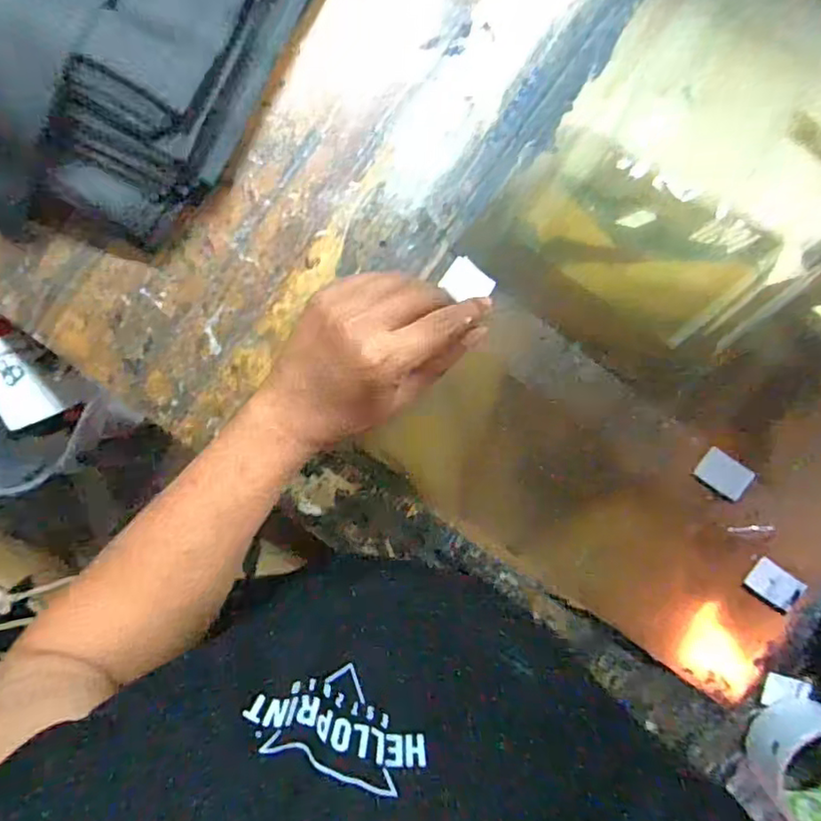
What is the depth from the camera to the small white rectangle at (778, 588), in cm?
49.6
